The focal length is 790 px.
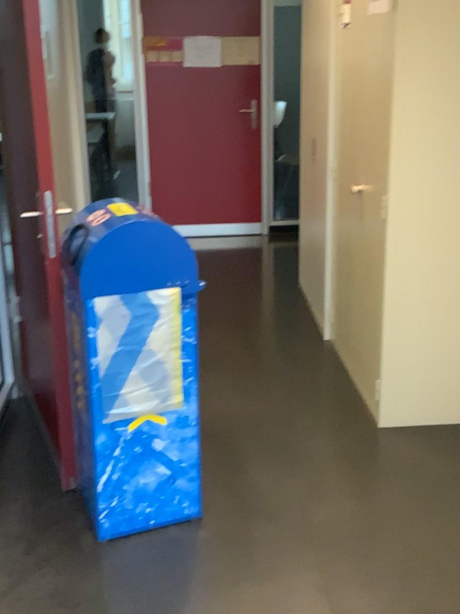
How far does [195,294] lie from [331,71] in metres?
1.33

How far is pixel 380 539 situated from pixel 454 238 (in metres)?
1.23

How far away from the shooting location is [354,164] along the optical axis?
11.7 ft

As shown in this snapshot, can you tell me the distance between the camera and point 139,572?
2533 mm

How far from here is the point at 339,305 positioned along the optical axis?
386 cm

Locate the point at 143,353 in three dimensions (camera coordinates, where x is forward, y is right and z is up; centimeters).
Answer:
(254, -28, -15)

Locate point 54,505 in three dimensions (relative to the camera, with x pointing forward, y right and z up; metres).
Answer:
(2.88, -0.63, -0.71)

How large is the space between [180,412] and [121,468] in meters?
0.27

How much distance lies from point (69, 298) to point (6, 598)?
93cm

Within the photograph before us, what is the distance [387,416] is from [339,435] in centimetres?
23

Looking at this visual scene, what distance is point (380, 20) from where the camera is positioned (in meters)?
3.07

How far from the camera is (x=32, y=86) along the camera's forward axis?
262cm

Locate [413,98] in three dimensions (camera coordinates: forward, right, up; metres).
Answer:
(2.98, 0.71, 0.80)

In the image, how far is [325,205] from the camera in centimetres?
421

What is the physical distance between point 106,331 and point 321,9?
2.60 metres

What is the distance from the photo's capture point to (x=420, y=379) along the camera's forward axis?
11.0 feet

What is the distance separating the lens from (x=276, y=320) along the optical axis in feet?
15.4

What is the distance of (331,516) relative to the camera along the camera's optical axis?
2.79 metres
